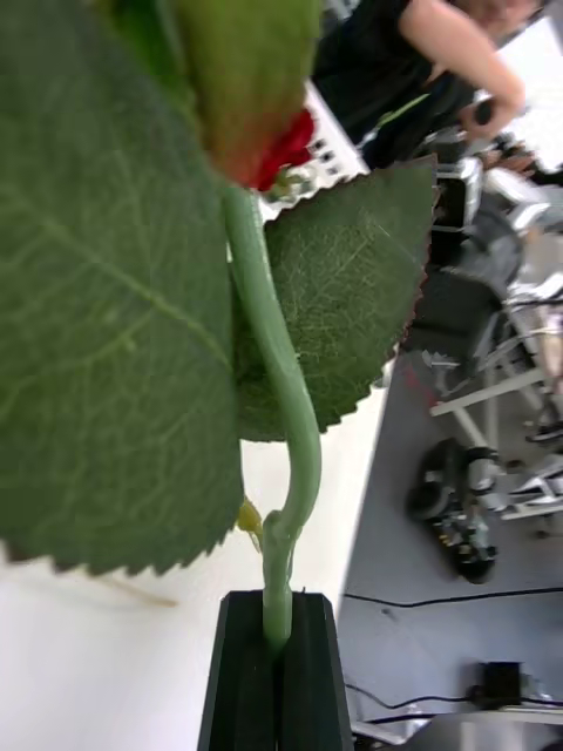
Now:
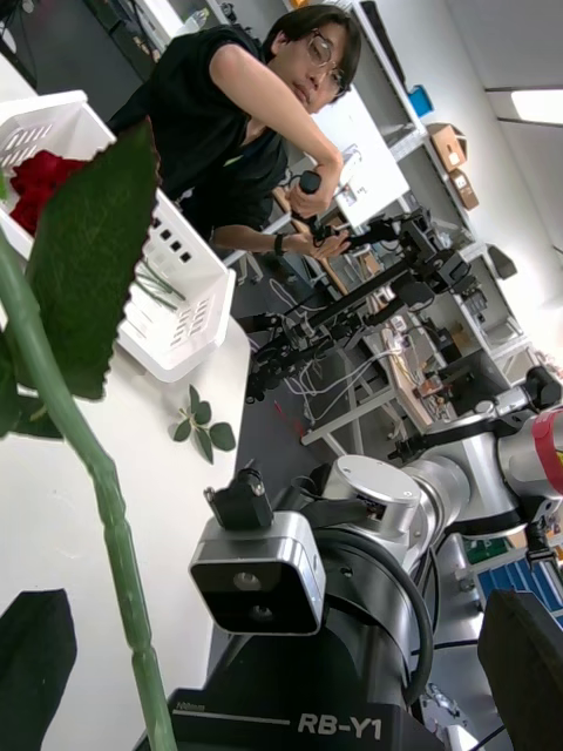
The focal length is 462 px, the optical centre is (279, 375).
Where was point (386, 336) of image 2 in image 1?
[541, 313]
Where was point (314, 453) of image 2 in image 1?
[442, 425]
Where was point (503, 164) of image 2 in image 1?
out of view
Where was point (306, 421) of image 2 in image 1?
[438, 393]
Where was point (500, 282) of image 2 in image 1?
out of view
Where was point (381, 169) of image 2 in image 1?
out of view
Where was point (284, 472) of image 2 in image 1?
[409, 438]
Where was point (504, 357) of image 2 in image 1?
out of view
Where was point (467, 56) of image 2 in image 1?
out of view
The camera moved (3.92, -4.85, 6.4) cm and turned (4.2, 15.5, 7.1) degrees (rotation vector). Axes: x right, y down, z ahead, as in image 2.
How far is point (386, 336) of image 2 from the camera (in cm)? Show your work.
Same point in image 1: (541, 313)
Lens distortion: small
Without the rotation = (541, 313) rotated by (-4.2, -15.5, -7.1) degrees = (387, 331)
Parallax in y = 331 - 336 = -5 px, too small to triangulate
Depth ≈ 328.0 cm
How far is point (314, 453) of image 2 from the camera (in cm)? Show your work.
Same point in image 1: (442, 425)
Lens distortion: small
Without the rotation = (442, 425) rotated by (-4.2, -15.5, -7.1) degrees = (318, 444)
Parallax in y = 444 - 453 = -9 px, too small to triangulate
Depth ≈ 305.7 cm
